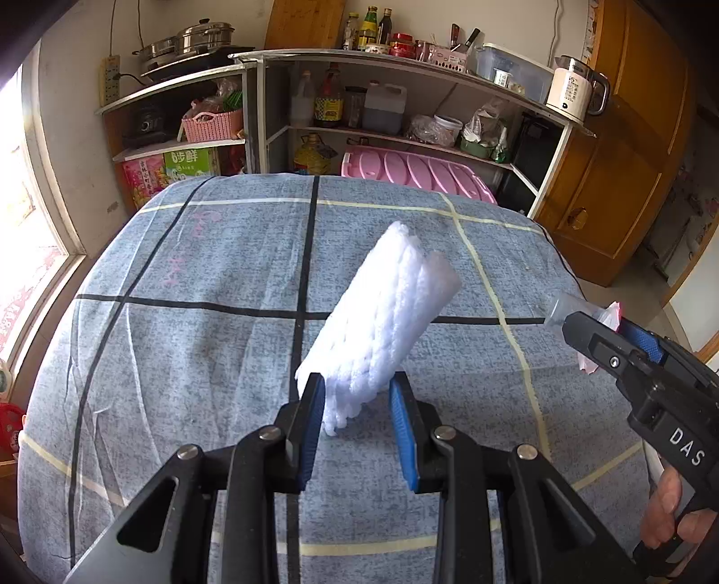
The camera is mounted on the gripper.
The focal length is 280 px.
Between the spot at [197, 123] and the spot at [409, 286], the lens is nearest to the spot at [409, 286].
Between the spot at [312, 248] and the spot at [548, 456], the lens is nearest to the spot at [548, 456].
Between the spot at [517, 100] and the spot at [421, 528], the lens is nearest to the spot at [421, 528].
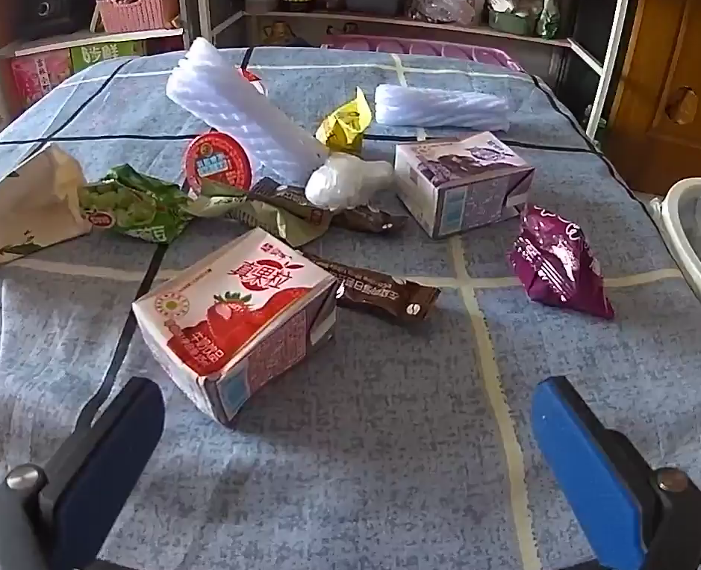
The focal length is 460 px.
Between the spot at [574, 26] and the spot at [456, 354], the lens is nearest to the spot at [456, 354].
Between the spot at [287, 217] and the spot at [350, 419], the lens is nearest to the spot at [350, 419].
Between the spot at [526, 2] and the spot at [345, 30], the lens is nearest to the spot at [526, 2].
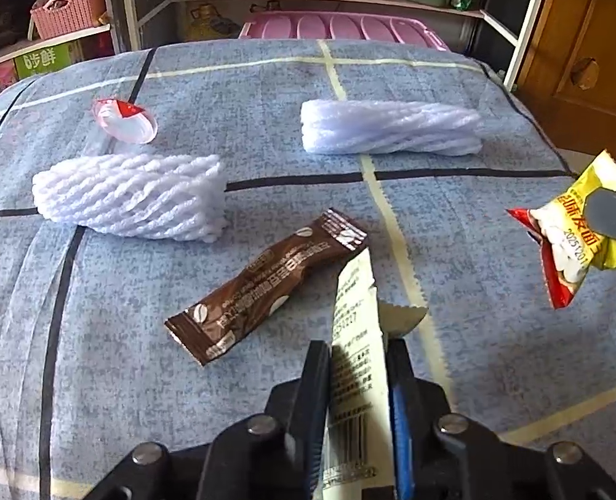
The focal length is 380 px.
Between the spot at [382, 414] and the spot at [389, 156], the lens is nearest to the spot at [382, 414].
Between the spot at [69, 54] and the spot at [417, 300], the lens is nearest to the spot at [417, 300].
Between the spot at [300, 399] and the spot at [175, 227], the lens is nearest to the spot at [300, 399].
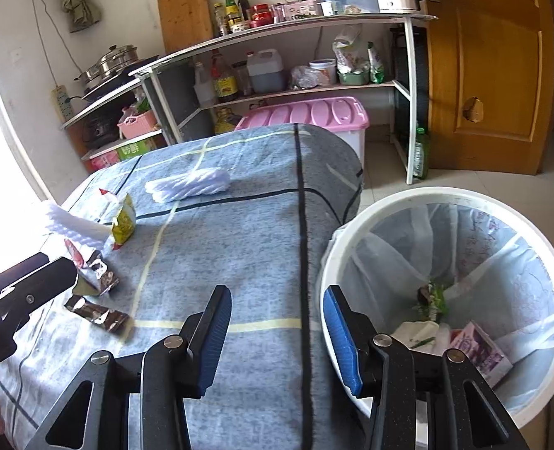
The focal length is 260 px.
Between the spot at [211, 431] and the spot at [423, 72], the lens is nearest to the spot at [211, 431].
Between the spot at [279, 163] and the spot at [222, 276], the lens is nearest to the spot at [222, 276].
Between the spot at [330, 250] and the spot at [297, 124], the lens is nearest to the spot at [330, 250].
